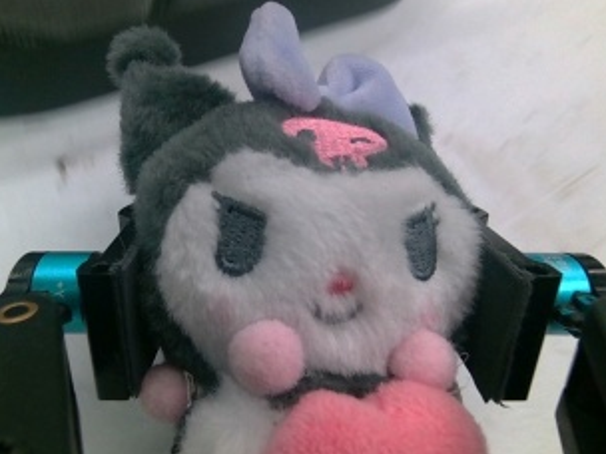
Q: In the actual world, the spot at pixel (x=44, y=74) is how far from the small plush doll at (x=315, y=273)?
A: It's about 123 millimeters.
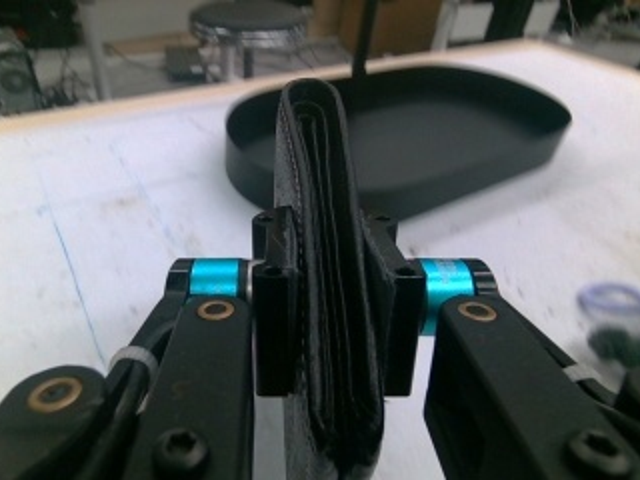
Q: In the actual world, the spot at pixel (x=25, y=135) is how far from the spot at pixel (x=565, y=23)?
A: It's about 3827 millimeters.
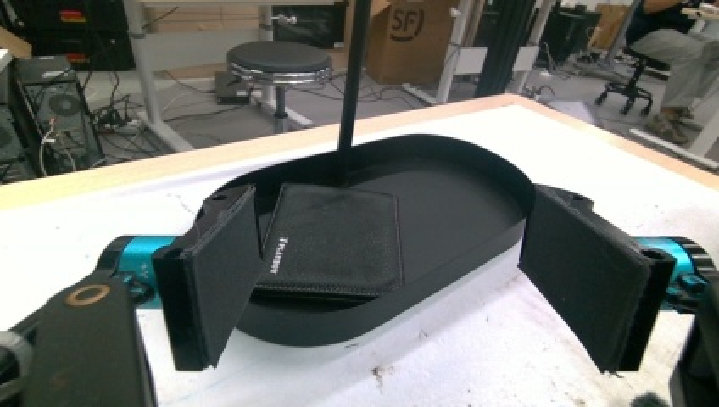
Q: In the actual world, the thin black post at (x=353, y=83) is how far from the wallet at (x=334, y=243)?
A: It's about 125 millimeters.
